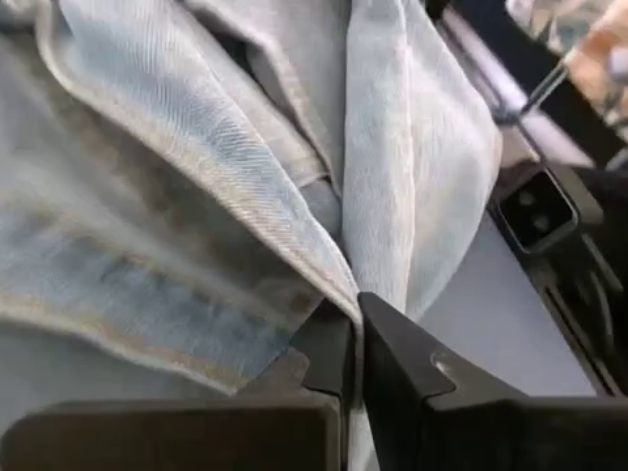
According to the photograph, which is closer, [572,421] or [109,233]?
[572,421]

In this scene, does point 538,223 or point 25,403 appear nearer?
point 25,403

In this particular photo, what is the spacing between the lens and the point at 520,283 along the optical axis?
0.264 meters

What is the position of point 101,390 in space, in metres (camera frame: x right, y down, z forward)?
(-0.080, 0.059, 0.158)

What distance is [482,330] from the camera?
0.776ft

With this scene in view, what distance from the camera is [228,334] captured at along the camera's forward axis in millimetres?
157

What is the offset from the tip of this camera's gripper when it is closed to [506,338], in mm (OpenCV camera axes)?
(99, 38, 129)

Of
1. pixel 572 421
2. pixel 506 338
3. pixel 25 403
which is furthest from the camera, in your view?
pixel 506 338

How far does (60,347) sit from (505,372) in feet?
0.697

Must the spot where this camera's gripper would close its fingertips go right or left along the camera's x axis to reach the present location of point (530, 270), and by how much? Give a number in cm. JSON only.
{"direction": "right", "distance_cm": 12.9}

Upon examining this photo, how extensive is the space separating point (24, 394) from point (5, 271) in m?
0.046

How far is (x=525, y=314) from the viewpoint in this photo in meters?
0.251

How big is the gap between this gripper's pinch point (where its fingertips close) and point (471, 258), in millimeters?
177

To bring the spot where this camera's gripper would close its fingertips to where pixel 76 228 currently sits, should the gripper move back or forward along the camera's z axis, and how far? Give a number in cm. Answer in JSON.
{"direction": "forward", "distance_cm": 4.1}

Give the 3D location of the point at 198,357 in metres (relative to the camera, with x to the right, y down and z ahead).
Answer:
(-0.042, 0.045, 0.155)

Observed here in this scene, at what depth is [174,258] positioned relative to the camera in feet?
0.520

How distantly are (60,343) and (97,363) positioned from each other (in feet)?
0.052

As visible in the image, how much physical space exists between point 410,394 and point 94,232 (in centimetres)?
13.2

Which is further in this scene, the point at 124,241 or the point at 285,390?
the point at 124,241

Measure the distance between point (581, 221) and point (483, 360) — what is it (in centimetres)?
10.2

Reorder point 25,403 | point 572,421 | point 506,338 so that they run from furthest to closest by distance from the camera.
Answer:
point 506,338 → point 25,403 → point 572,421

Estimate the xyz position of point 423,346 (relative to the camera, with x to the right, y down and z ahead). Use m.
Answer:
(0.019, 0.019, 0.074)

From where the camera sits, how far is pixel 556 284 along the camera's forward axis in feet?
0.888

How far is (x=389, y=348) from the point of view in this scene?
0.074 metres

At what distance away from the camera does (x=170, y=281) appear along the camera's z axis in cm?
15.7

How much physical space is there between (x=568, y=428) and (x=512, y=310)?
238 mm

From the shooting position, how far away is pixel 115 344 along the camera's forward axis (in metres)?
0.150
